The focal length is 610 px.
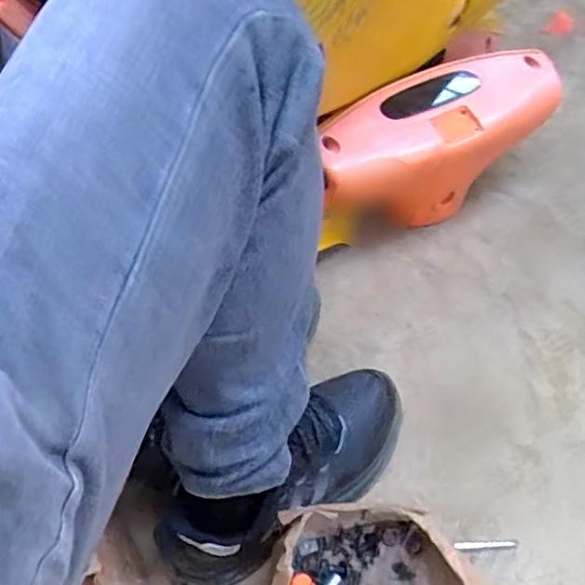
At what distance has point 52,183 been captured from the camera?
0.243 m

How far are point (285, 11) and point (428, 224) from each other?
465 millimetres

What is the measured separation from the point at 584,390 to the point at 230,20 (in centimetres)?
52.3

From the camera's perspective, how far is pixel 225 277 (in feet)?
1.067

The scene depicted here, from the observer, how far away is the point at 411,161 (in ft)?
2.075

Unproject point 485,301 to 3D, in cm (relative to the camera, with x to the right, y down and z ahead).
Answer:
(21.7, 1.0, 68.1)

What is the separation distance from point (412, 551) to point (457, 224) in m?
0.374

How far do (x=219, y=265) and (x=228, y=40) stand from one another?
0.109 meters

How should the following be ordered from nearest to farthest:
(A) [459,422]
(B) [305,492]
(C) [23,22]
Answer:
(C) [23,22], (B) [305,492], (A) [459,422]

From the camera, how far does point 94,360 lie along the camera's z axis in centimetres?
24.8

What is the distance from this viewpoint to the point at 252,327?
14.10 inches

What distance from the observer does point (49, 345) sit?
9.30 inches

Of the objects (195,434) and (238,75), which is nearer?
(238,75)

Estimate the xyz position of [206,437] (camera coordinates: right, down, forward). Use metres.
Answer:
(-0.060, 0.100, 0.420)

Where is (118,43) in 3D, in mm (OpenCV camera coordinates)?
(-74, -107, 260)

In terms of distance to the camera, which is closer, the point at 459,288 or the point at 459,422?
the point at 459,422

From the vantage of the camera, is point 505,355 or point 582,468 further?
point 505,355

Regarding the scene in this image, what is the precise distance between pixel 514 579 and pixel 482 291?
11.75 inches

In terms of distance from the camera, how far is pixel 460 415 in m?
0.609

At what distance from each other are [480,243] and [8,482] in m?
0.593

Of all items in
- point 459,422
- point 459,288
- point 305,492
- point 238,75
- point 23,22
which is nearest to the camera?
point 238,75

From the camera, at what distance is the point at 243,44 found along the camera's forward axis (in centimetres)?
27.6

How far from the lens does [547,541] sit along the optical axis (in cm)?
54.6
